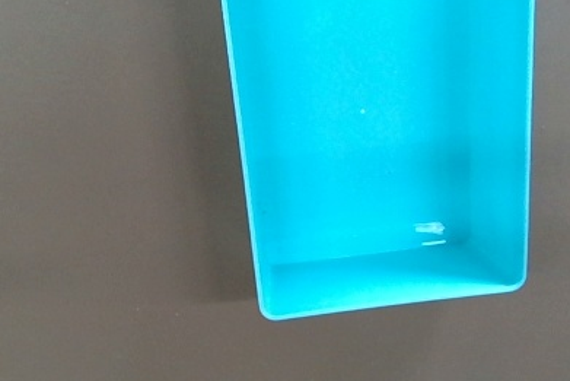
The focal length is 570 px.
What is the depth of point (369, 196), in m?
0.579
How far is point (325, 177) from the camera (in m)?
0.572
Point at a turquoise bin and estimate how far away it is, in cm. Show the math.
Position in the image: (379, 31)
Endpoints: (238, 127), (529, 92)
Span in the image = sqrt((529 - 238)^2 + (127 - 92)^2) = 293 px
Actual span: about 25.9 cm
Distance from the camera = focal length * actual span / span in the image = 570 * 25.9 / 293 = 50.4 cm
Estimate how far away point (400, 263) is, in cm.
56.9
